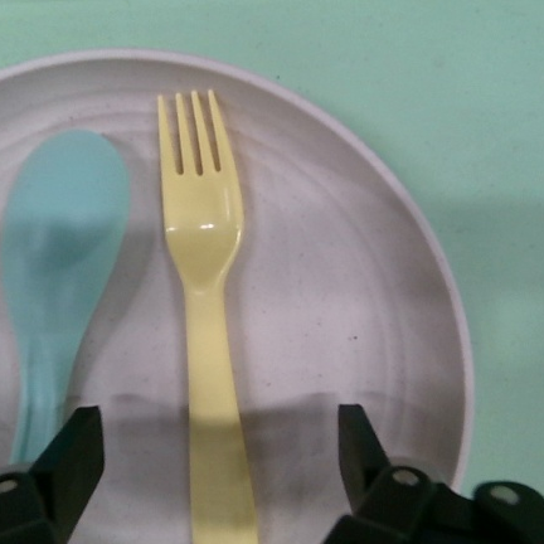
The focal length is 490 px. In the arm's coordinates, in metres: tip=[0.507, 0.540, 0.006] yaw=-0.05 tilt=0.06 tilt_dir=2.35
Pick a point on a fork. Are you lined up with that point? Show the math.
Fork: pixel (203, 207)
Going straight down, the gripper lands at: (220, 421)
Gap right in the picture ~ -0.003 m
Gap up in the picture ~ 0.072 m
Picture right, in the arm's axes = (cos(yaw), sin(yaw)) = (cos(-0.05), sin(-0.05)) = (0.999, -0.050)
Picture up, in the arm's axes = (-sin(yaw), cos(yaw)) = (0.050, 0.999)
Move = gap right * picture right + gap up * picture up = -0.003 * (0.999, -0.050) + 0.072 * (0.050, 0.999) = (0.001, 0.072) m
Target = tip + move = (0.507, 0.540) + (0.001, 0.072) = (0.508, 0.612) m
Length of the move = sqrt(0.001**2 + 0.072**2) = 0.072 m
Lined up (within 0.02 m)? 0.072 >= 0.02, so no
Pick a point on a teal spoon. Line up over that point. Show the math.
Teal spoon: pixel (66, 215)
Going straight down, the gripper lands at: (220, 421)
Gap right in the picture ~ -0.042 m
Gap up in the picture ~ 0.070 m
Picture right, in the arm's axes = (cos(yaw), sin(yaw)) = (cos(-0.05), sin(-0.05)) = (0.999, -0.050)
Picture up, in the arm's axes = (-sin(yaw), cos(yaw)) = (0.050, 0.999)
Move = gap right * picture right + gap up * picture up = -0.042 * (0.999, -0.050) + 0.070 * (0.050, 0.999) = (-0.038, 0.072) m
Target = tip + move = (0.507, 0.540) + (-0.038, 0.072) = (0.469, 0.612) m
Length of the move = sqrt((-0.038)**2 + 0.072**2) = 0.081 m
Lined up before the move (within 0.02 m)? 0.081 >= 0.02, so no
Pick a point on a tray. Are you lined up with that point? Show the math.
Tray: pixel (489, 64)
Going straight down, the gripper lands at: (220, 421)
Gap right in the picture ~ 0.088 m
Gap up in the picture ~ 0.117 m
Picture right, in the arm's axes = (cos(yaw), sin(yaw)) = (cos(-0.05), sin(-0.05)) = (0.999, -0.050)
Picture up, in the arm's axes = (-sin(yaw), cos(yaw)) = (0.050, 0.999)
Move = gap right * picture right + gap up * picture up = 0.088 * (0.999, -0.050) + 0.117 * (0.050, 0.999) = (0.094, 0.112) m
Target = tip + move = (0.507, 0.540) + (0.094, 0.112) = (0.601, 0.652) m
Length of the move = sqrt(0.094**2 + 0.112**2) = 0.146 m
Lined up (within 0.02 m)? 0.146 >= 0.02, so no
